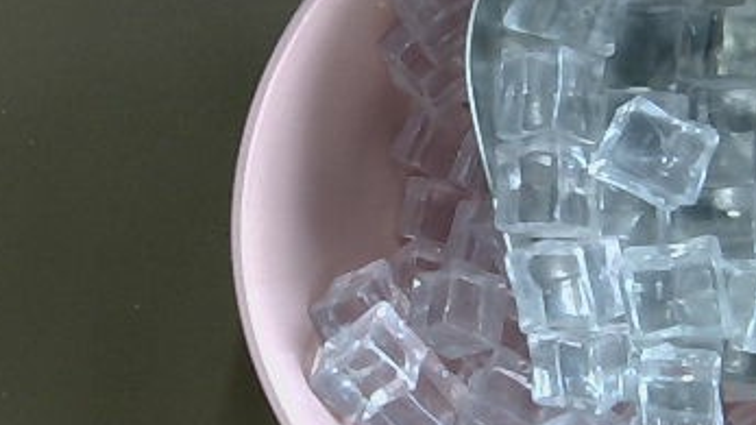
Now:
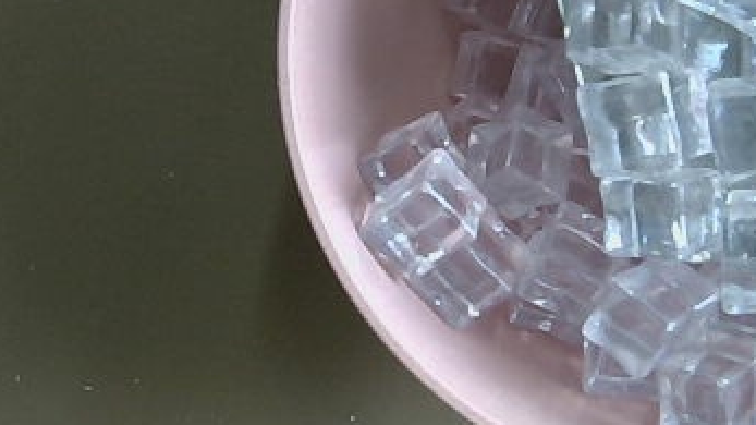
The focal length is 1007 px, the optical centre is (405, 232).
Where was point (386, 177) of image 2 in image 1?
[336, 321]
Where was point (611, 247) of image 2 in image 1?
[538, 396]
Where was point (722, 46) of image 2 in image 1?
[636, 215]
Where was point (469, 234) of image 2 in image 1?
[407, 383]
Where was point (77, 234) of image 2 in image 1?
[48, 362]
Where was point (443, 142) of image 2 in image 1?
[388, 289]
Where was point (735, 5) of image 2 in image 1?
[643, 186]
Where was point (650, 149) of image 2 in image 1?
[572, 310]
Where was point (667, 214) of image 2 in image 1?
[588, 370]
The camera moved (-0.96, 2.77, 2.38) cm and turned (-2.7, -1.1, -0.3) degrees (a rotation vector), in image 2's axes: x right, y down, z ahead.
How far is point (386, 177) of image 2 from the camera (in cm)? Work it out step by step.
In image 1: (336, 321)
Lens distortion: small
With the camera's turn undone = (336, 321) rotated by (2.7, 1.1, 0.3) degrees = (355, 273)
Parallax in y = 273 - 177 = 96 px
Pixels from centre = 273 - 232 = 41 px
Depth = (focal length × move down - pixels from centre × move ahead) / parallax = (1007 × 2.77 - 41 × 2.38) / 96 = (2789.39 - 97.58) / 96 = 2691.81 / 96 = 28.0 cm
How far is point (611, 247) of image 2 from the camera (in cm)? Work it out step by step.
In image 1: (538, 396)
Lens distortion: small
With the camera's turn undone = (538, 396) rotated by (2.7, 1.1, 0.3) degrees = (556, 349)
Parallax in y = 349 - 247 = 102 px
Pixels from centre = 349 - 232 = 117 px
Depth = (focal length × move down - pixels from centre × move ahead) / parallax = (1007 × 2.77 - 117 × 2.38) / 102 = (2789.39 - 278.46) / 102 = 2510.93 / 102 = 24.6 cm
